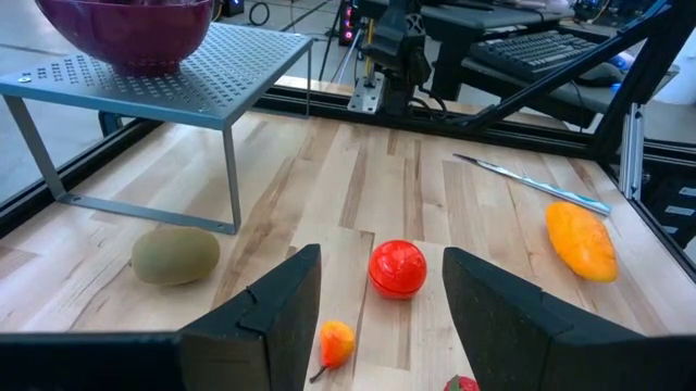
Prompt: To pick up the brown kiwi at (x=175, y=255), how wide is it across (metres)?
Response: 0.049 metres.

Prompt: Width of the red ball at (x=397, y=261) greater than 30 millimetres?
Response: Yes.

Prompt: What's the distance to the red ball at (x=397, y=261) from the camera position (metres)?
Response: 0.317 metres.

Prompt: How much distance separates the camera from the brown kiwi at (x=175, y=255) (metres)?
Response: 0.295 metres.

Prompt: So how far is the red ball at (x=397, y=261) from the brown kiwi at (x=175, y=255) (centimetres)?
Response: 19.1 centimetres.

